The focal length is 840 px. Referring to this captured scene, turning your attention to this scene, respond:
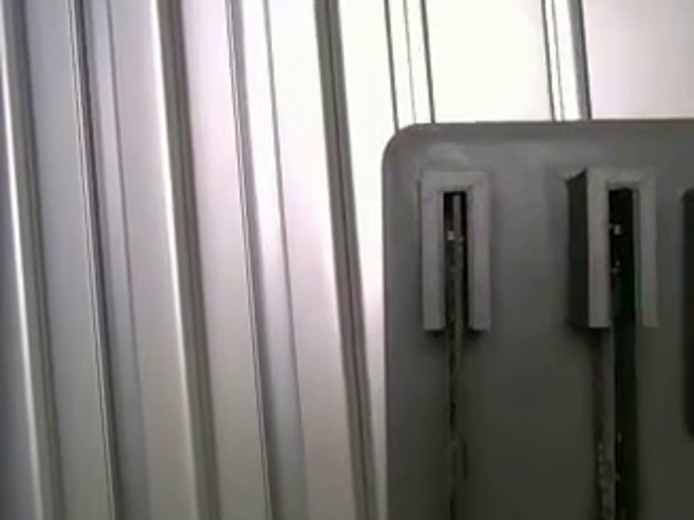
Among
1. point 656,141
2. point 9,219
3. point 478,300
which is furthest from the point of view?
point 9,219

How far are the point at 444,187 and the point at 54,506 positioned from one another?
0.426 feet

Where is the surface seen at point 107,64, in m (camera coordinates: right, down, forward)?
(-0.062, -0.050, 0.222)

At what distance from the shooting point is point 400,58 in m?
0.215

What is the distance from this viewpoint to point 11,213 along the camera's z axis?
0.722 feet

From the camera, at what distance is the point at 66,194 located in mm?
220

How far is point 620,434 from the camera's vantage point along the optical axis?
0.597 feet

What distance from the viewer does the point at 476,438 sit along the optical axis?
0.660 feet

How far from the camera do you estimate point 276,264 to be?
0.708 feet

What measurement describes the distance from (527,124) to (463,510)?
0.096m

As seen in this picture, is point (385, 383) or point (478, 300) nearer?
point (478, 300)

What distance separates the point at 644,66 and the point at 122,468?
0.551 ft

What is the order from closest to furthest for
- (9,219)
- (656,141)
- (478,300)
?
(478,300) < (656,141) < (9,219)

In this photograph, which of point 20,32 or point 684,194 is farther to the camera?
point 20,32

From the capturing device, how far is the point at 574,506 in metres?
0.198

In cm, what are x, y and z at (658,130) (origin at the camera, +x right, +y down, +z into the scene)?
(7.6, -3.2, 20.0)

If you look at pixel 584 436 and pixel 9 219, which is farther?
pixel 9 219

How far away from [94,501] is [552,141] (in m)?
0.147

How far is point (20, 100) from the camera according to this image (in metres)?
0.222

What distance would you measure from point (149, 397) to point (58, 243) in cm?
4.6

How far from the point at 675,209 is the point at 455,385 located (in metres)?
0.069

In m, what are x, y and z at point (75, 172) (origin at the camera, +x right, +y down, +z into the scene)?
(-0.069, -0.022, 0.220)

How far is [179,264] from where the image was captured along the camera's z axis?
0.217 metres
